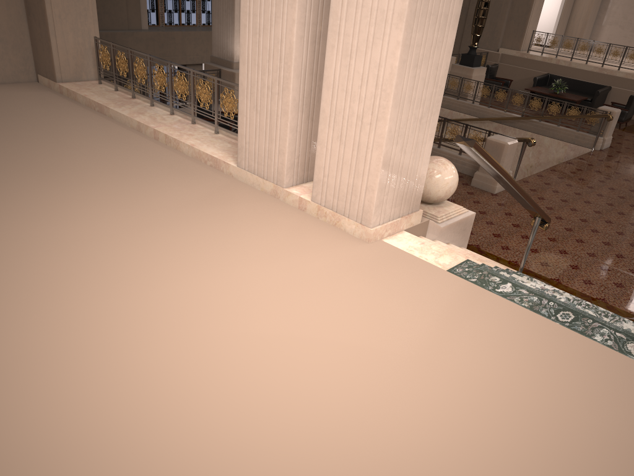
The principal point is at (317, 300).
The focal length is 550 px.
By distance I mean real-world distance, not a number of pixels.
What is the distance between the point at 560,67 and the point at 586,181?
810 centimetres

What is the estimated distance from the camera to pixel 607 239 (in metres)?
7.64

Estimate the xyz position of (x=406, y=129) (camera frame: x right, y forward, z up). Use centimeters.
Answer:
(70, 425, 134)

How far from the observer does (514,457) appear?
2.67 metres

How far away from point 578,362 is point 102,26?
1574cm

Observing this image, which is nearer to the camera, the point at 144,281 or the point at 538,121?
the point at 144,281

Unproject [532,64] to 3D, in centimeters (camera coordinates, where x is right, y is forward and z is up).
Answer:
(654, 1657, 718)

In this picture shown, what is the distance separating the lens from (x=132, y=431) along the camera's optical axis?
8.44 feet

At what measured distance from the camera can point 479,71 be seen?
551 inches

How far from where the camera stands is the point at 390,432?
2731 mm

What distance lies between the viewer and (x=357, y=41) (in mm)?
4006

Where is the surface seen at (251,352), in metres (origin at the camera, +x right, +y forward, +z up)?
(-0.38, 3.16, -0.30)

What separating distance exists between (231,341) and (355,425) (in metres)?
0.93

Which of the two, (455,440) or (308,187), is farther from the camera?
(308,187)

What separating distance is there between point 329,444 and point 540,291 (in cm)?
263

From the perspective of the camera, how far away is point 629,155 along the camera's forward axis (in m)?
11.7

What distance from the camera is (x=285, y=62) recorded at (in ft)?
15.0

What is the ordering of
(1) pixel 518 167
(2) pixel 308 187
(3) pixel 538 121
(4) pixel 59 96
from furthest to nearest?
1. (3) pixel 538 121
2. (1) pixel 518 167
3. (4) pixel 59 96
4. (2) pixel 308 187

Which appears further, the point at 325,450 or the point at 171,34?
the point at 171,34

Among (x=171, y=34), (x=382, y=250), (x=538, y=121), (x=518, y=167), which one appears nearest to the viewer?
(x=382, y=250)

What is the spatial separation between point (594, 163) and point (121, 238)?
10015 millimetres

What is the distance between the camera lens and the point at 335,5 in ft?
13.2

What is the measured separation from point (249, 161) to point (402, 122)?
5.69ft
